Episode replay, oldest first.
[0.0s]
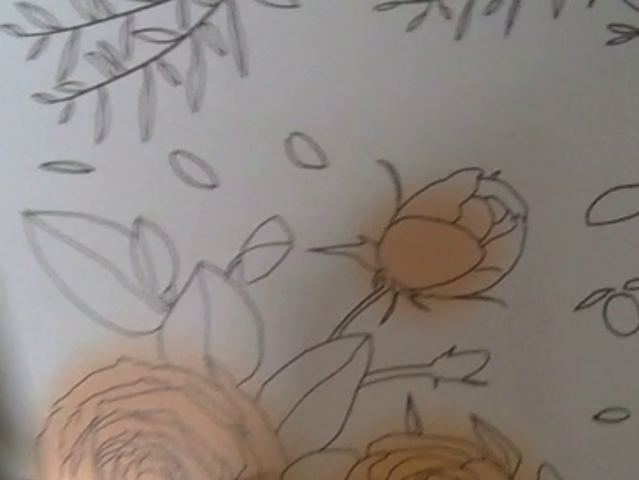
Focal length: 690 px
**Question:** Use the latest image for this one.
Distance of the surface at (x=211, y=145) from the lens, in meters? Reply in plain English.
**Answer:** It's about 0.094 m away.

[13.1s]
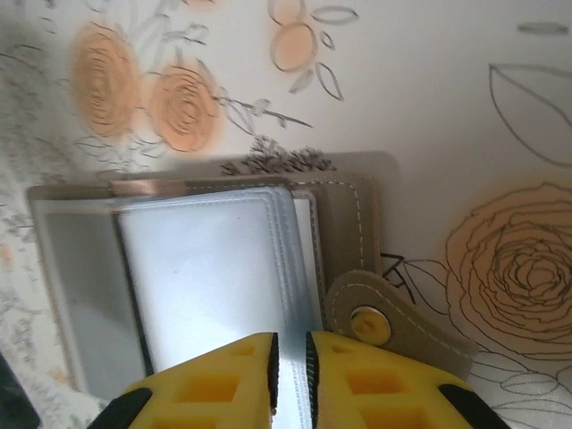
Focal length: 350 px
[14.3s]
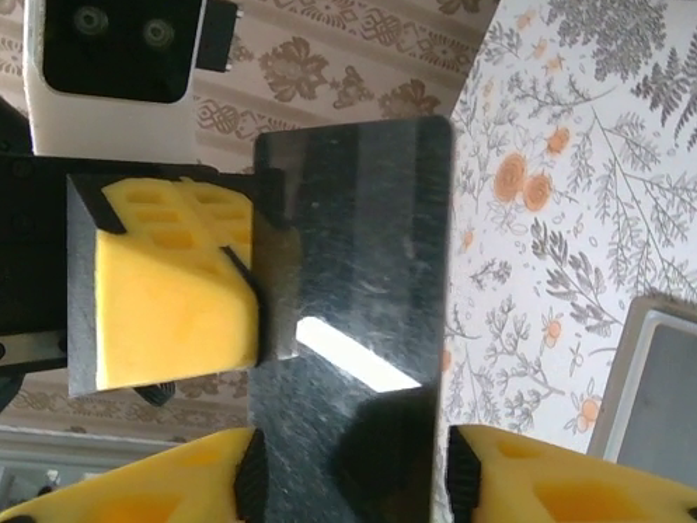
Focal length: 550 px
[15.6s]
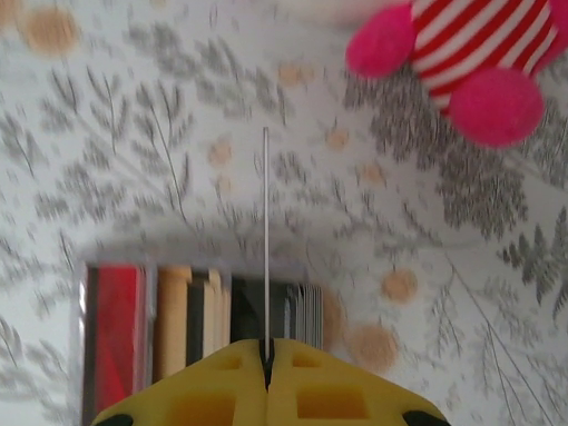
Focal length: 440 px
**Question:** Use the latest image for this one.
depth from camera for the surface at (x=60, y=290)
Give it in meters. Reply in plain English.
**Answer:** I'd estimate 0.231 m.

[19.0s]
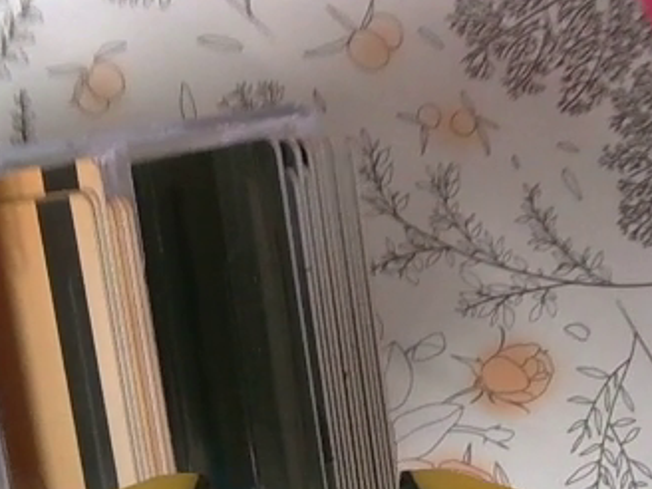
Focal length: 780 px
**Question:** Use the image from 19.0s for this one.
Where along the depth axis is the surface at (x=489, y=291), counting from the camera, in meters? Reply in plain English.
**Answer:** It's about 0.205 m away.

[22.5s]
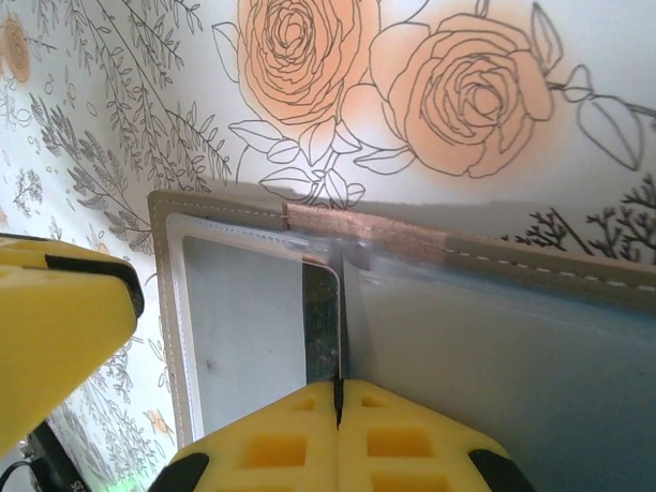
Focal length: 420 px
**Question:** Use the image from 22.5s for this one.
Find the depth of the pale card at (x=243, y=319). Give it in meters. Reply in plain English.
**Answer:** 0.115 m.

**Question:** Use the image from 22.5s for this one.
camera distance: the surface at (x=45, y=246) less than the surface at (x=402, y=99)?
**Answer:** No

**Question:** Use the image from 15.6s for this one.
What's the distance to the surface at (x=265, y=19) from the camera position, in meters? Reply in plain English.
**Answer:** 0.254 m from the camera.

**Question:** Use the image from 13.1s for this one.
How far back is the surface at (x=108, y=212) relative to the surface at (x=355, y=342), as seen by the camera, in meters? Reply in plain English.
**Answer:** by 0.042 m

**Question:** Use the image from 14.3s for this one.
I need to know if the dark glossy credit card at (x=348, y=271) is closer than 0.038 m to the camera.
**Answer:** No

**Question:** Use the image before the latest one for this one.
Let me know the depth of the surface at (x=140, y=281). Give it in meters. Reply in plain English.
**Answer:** 0.134 m or so.

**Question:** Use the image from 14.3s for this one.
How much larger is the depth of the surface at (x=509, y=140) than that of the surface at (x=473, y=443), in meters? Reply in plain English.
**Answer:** My estimate is 0.363 m.

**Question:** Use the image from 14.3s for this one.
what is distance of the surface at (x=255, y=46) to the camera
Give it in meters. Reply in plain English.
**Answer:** Its depth is about 0.547 m.

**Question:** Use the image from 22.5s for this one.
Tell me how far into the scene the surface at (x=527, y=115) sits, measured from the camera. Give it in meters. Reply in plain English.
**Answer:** I'd estimate 0.065 m.

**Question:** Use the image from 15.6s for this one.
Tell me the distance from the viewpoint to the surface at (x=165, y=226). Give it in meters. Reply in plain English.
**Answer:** The camera is 0.241 m from the surface at (x=165, y=226).

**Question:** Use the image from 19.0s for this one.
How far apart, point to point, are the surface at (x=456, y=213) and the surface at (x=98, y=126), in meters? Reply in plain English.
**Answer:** ~0.093 m

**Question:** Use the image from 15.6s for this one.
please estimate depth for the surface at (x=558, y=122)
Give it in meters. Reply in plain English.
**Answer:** Roughly 0.278 m from the viewpoint.

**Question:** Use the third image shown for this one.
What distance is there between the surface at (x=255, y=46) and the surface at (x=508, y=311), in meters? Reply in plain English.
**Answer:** The distance is about 0.361 m.

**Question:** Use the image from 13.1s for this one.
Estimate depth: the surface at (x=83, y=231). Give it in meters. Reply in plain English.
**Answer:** Maybe 0.132 m.

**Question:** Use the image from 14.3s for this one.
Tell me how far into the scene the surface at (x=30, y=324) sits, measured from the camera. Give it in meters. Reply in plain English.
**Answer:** Close to 0.159 m.

